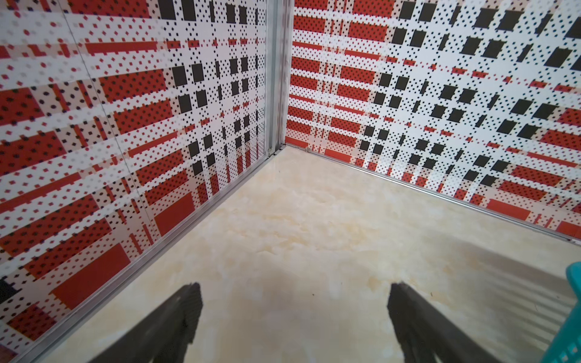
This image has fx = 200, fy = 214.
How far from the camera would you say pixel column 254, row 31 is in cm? It's about 35.8 centimetres away.
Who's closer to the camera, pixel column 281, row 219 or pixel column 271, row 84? Pixel column 281, row 219 is nearer the lens.
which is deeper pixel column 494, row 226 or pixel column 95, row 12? I'd go with pixel column 494, row 226.
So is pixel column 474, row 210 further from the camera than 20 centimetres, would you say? yes
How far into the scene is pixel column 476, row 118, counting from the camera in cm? The depth is 37.6 centimetres.
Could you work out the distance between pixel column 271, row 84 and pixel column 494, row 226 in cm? ~49.3 centimetres
